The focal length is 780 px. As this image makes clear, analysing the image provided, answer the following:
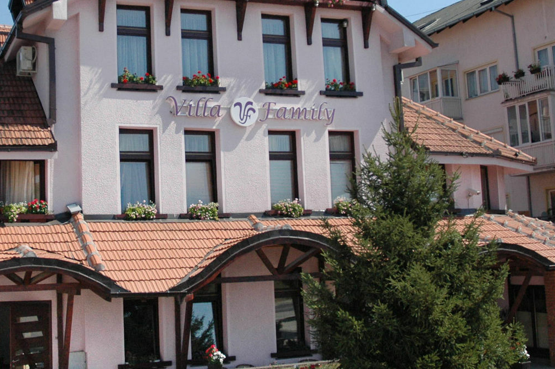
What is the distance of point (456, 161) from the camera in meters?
23.4

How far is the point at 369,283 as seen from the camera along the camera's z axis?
545 inches

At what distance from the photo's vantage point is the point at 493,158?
78.6 ft

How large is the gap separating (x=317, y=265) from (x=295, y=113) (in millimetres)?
4109

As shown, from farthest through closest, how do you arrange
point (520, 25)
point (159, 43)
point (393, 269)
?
point (520, 25) > point (159, 43) > point (393, 269)

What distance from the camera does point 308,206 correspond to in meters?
21.1

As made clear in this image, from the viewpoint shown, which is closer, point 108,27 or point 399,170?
point 399,170

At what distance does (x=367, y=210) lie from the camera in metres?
14.4

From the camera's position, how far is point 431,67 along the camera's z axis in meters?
38.7

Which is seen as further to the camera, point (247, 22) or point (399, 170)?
point (247, 22)

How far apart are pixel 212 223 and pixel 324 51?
6132 millimetres

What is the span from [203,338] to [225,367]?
85 centimetres

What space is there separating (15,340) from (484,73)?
2632 cm

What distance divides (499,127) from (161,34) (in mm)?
20019

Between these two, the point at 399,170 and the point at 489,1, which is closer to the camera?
the point at 399,170

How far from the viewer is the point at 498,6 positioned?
3468cm

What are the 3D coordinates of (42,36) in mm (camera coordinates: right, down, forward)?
(-6117, -3856, 19483)

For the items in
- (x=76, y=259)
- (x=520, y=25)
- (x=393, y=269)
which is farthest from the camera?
(x=520, y=25)

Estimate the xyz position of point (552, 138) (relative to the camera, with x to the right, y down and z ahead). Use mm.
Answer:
(10862, -1891, 32256)

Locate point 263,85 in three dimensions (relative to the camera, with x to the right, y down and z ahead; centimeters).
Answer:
(-39, -266, 2081)

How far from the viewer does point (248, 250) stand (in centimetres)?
1716

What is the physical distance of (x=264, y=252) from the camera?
1921 centimetres

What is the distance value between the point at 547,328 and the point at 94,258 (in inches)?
523
